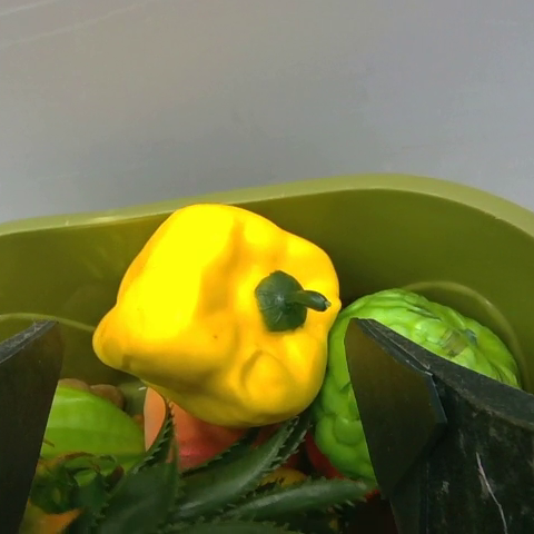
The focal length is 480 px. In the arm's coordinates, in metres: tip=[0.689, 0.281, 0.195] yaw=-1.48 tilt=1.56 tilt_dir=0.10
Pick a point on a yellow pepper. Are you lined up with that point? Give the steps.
Yellow pepper: pixel (215, 325)
Going straight down, the gripper lands at: (205, 329)
Gap right in the picture: about 0.003 m
Gap up in the picture: about 0.003 m
Picture right, in the arm's axes = (cos(yaw), sin(yaw)) = (cos(-1.48), sin(-1.48)) = (0.091, -0.996)
Picture up, in the arm's axes = (-sin(yaw), cos(yaw)) = (0.996, 0.091)
Move = gap right * picture right + gap up * picture up = 0.003 * (0.091, -0.996) + 0.003 * (0.996, 0.091) = (0.003, -0.003) m
New position = tip + move = (0.689, 0.281) + (0.003, -0.003) = (0.692, 0.278) m
Length of the move = sqrt(0.003^2 + (-0.003)^2) = 0.004 m
Lined up (within 0.02 m)? 0.004 < 0.02, so yes
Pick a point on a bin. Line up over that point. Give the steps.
Bin: pixel (418, 233)
Going straight down, the gripper lands at: (205, 329)
Gap right in the picture: about 0.074 m
Gap up in the picture: about 0.036 m
Picture right, in the arm's axes = (cos(yaw), sin(yaw)) = (cos(-1.48), sin(-1.48)) = (0.091, -0.996)
Picture up, in the arm's axes = (-sin(yaw), cos(yaw)) = (0.996, 0.091)
Move = gap right * picture right + gap up * picture up = 0.074 * (0.091, -0.996) + 0.036 * (0.996, 0.091) = (0.043, -0.070) m
New position = tip + move = (0.689, 0.281) + (0.043, -0.070) = (0.732, 0.211) m
Length of the move = sqrt(0.043^2 + (-0.070)^2) = 0.082 m
Lined up before moving (within 0.02 m)? 0.082 >= 0.02, so no
